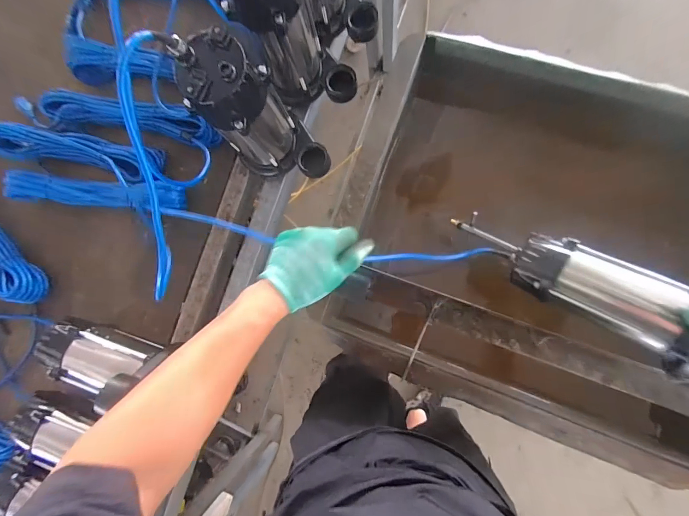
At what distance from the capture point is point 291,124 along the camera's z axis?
525 millimetres

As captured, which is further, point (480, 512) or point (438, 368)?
point (438, 368)

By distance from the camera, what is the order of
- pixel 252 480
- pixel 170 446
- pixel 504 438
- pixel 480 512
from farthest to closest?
1. pixel 504 438
2. pixel 252 480
3. pixel 480 512
4. pixel 170 446

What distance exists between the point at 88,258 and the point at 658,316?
932 millimetres

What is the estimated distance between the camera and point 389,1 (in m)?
0.900

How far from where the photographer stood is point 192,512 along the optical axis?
0.741 meters

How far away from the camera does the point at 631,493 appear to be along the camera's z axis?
1.149 m

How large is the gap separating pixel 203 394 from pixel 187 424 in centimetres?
2.8

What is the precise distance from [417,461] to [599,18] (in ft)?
5.776

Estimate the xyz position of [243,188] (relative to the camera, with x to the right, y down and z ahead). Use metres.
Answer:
(-0.186, -0.129, 0.589)

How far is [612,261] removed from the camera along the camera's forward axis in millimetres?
423

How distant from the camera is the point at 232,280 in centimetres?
58.5

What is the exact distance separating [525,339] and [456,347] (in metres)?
0.511

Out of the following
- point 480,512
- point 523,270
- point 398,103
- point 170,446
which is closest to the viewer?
point 170,446

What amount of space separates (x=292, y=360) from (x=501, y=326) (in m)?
0.969

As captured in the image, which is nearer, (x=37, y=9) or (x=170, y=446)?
(x=170, y=446)

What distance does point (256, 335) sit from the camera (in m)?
0.362

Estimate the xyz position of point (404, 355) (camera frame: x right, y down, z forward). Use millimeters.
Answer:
(99, 161, 528)

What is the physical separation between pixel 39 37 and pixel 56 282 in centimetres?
60.1

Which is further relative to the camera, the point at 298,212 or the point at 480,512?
the point at 298,212

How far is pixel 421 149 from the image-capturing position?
76.6cm

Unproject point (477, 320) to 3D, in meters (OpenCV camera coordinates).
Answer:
(0.212, 0.100, 0.511)

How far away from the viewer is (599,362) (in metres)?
0.489
